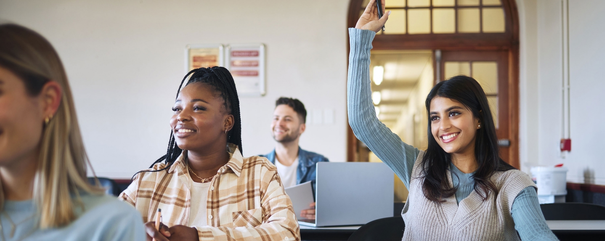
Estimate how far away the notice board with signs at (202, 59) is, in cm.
430.9
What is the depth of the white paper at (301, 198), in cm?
232.2
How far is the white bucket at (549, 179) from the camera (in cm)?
323.2
